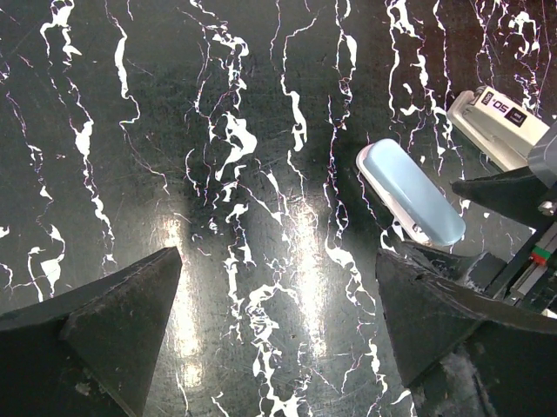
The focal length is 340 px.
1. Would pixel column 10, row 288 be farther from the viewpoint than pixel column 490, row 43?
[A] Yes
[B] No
B
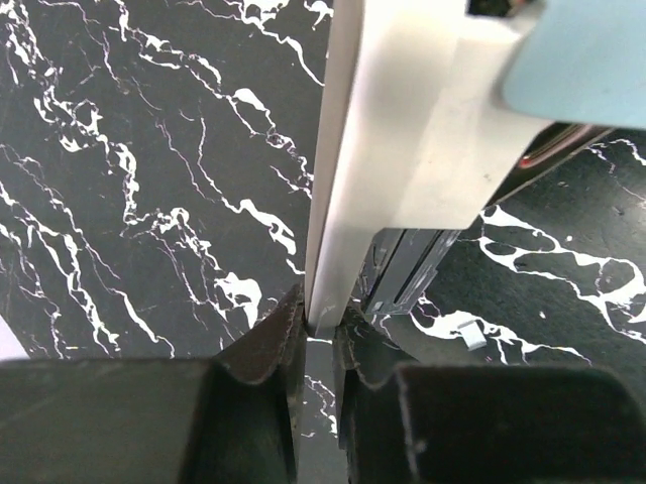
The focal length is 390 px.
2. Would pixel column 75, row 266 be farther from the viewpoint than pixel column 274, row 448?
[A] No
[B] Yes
B
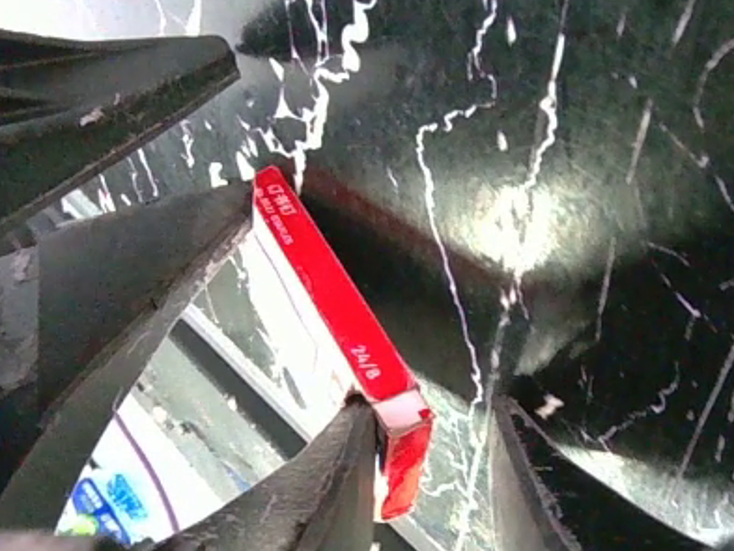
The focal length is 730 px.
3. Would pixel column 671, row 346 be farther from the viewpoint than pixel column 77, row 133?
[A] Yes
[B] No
B
